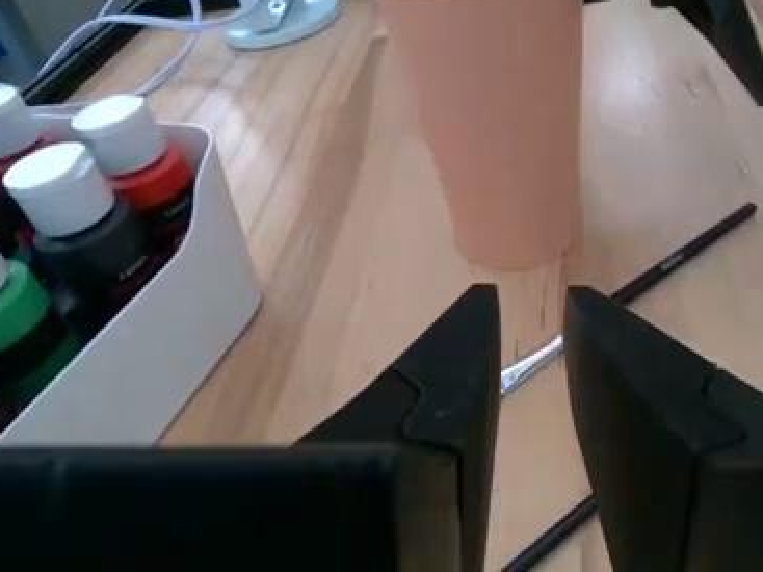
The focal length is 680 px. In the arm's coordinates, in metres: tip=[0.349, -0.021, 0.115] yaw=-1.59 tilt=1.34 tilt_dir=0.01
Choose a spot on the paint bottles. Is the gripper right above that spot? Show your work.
Paint bottles: pixel (1, 219)
Going straight down, the gripper lands: below the picture
Offset right in the picture ~ -0.217 m
Offset up in the picture ~ 0.146 m
Picture right, in the arm's axes = (cos(yaw), sin(yaw)) = (cos(-1.59), sin(-1.59)) = (-0.019, -1.000)
Picture up, in the arm's axes = (-sin(yaw), cos(yaw)) = (1.000, -0.019)
Move = offset right * picture right + offset up * picture up = -0.217 * (-0.019, -1.000) + 0.146 * (1.000, -0.019) = (0.150, 0.214) m
New position = tip + move = (0.349, -0.021) + (0.150, 0.214) = (0.499, 0.193) m
Length of the move = sqrt(0.150**2 + 0.214**2) = 0.261 m
Lined up (within 0.02 m)? 0.261 >= 0.02, so no
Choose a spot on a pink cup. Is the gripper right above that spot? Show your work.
Pink cup: pixel (485, 92)
Going straight down, the gripper lands: below the picture
Offset right in the picture ~ -0.010 m
Offset up in the picture ~ 0.139 m
Picture right, in the arm's axes = (cos(yaw), sin(yaw)) = (cos(-1.59), sin(-1.59)) = (-0.019, -1.000)
Picture up, in the arm's axes = (-sin(yaw), cos(yaw)) = (1.000, -0.019)
Move = offset right * picture right + offset up * picture up = -0.010 * (-0.019, -1.000) + 0.139 * (1.000, -0.019) = (0.139, 0.007) m
New position = tip + move = (0.349, -0.021) + (0.139, 0.007) = (0.488, -0.014) m
Length of the move = sqrt(0.139**2 + 0.007**2) = 0.139 m
Lined up (within 0.02 m)? 0.139 >= 0.02, so no
